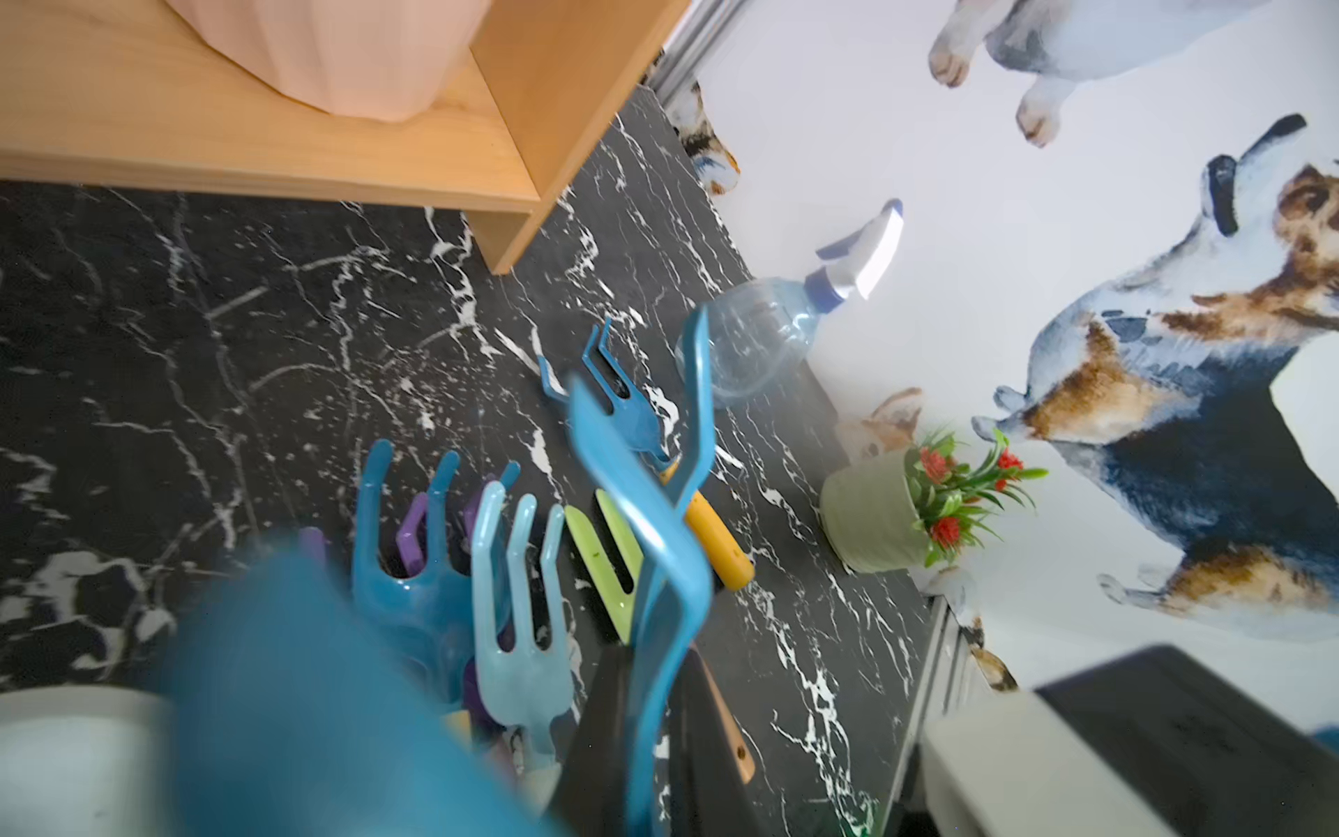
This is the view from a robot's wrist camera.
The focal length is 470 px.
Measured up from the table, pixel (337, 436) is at 0.000 meters.
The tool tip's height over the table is 0.167 meters.
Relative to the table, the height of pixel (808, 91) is 0.128 meters.
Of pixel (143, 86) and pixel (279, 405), pixel (279, 405) is lower.
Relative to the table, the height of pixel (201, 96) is 0.077 meters.
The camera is 0.251 meters above the table.
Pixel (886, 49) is 0.206 meters above the table.
